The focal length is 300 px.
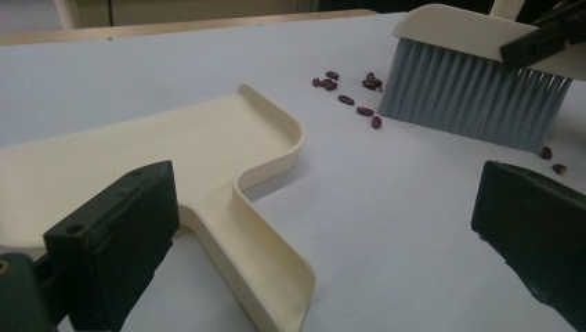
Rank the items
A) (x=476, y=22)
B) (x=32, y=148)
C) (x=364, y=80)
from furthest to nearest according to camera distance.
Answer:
(x=364, y=80) > (x=476, y=22) > (x=32, y=148)

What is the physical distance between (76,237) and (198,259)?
9.5cm

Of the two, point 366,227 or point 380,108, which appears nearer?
point 366,227

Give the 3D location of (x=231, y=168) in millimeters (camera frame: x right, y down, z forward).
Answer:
(-39, 1, 191)

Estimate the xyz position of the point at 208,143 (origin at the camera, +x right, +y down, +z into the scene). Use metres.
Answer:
(-0.058, -0.016, 0.206)

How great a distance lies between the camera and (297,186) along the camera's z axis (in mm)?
190

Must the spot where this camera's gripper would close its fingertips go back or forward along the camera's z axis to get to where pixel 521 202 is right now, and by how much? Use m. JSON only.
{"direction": "back", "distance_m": 0.038}

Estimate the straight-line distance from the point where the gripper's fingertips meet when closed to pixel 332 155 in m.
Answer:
0.109

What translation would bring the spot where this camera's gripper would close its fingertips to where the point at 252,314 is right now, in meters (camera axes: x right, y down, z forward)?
(-0.027, 0.059, 0.011)

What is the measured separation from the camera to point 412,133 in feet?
0.855

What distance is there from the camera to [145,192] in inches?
2.80

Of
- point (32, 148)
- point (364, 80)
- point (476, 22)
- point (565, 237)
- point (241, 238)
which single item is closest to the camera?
point (565, 237)

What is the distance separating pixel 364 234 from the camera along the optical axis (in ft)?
0.550

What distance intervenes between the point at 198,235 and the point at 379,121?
182 mm

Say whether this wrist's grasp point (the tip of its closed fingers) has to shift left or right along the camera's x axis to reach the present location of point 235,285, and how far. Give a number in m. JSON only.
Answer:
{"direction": "left", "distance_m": 0.034}

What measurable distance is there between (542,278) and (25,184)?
0.718 ft

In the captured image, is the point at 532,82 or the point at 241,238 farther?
the point at 532,82

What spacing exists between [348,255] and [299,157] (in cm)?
8.2

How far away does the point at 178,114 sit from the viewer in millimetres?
228

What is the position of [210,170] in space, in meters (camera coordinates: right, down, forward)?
(-0.051, 0.003, 0.186)

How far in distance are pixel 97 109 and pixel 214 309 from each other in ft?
0.581

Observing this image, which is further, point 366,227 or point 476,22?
point 476,22

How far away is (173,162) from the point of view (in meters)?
0.187

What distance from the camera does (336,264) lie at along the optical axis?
15.0cm

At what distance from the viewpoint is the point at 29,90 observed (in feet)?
0.740

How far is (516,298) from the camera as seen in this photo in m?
0.150

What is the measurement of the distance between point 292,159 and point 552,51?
220 millimetres
